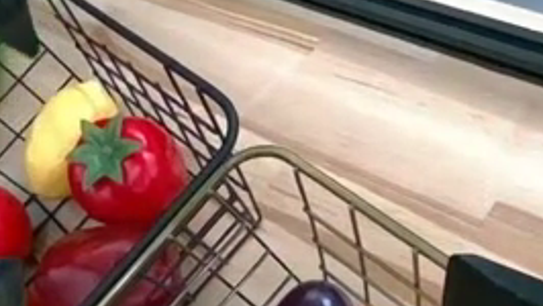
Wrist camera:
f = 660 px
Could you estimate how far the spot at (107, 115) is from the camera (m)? approximately 0.412 metres
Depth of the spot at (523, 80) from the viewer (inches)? approximately 15.7 inches
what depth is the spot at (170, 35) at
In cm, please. approximately 50.2 centimetres
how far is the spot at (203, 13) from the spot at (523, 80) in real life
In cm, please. approximately 22.9 centimetres
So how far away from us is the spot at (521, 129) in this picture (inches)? approximately 15.1 inches
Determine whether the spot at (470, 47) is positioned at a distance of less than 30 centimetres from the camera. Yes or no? no
